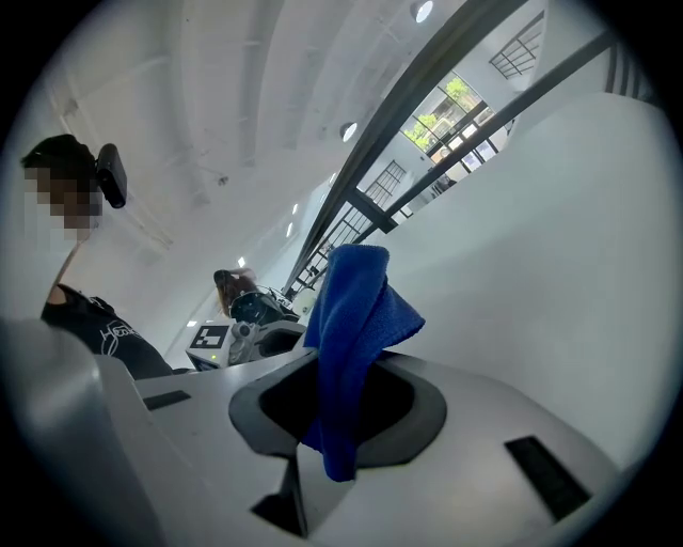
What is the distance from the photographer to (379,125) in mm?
360

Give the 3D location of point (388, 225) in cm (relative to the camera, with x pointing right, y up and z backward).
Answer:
(19.3, 18.5, -63.0)

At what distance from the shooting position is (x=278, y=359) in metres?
0.082

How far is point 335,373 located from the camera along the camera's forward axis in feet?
0.273

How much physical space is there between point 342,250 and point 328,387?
0.086 meters

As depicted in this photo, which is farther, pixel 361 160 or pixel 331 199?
pixel 331 199

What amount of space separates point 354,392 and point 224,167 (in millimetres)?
4063

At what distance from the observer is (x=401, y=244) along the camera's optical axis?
1.226 ft

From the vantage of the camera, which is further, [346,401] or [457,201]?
[457,201]

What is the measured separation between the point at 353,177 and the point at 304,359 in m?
0.611

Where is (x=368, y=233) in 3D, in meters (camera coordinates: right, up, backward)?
(0.125, 0.174, -0.721)

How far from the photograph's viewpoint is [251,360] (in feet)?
0.673

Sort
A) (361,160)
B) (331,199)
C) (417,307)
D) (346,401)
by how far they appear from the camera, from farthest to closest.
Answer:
(331,199)
(361,160)
(417,307)
(346,401)

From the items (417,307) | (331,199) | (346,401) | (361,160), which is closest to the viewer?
(346,401)

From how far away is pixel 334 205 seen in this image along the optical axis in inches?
27.30

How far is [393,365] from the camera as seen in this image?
7.5 centimetres

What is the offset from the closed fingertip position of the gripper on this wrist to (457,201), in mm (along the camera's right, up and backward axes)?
(231, 189, -153)

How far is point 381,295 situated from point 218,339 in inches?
9.63

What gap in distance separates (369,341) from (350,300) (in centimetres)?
2.6

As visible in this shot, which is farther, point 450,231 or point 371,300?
point 450,231

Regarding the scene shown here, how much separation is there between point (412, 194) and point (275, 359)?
580mm

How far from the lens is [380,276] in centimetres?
9.8

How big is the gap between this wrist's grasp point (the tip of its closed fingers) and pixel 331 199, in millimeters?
682

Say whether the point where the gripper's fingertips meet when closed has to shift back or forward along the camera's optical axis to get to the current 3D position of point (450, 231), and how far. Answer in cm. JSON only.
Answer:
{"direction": "forward", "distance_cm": 12.7}

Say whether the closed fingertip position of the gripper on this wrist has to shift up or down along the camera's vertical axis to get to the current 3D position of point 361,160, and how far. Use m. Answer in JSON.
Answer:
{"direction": "up", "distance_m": 0.422}

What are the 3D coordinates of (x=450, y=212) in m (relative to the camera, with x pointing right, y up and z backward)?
(0.208, 0.113, -0.262)

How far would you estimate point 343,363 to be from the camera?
0.084m
